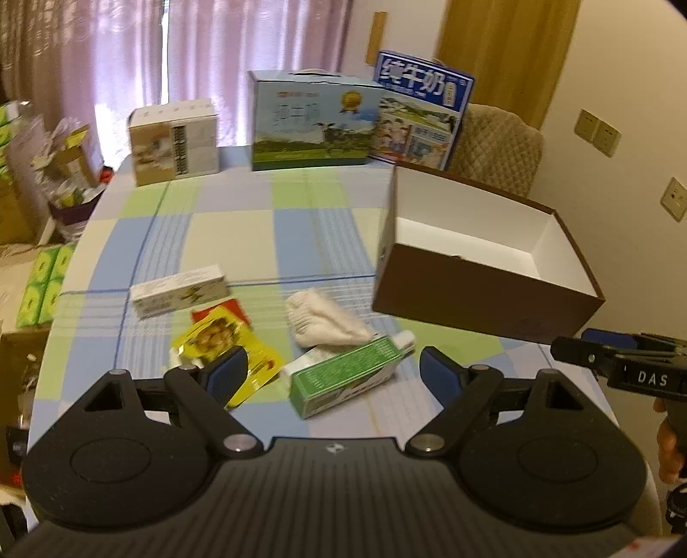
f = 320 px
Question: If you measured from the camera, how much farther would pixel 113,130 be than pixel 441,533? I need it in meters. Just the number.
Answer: 1.162

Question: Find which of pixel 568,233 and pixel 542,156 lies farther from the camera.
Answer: pixel 542,156

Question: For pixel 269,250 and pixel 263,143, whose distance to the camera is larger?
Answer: pixel 263,143

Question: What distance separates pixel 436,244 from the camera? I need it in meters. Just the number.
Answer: 0.567

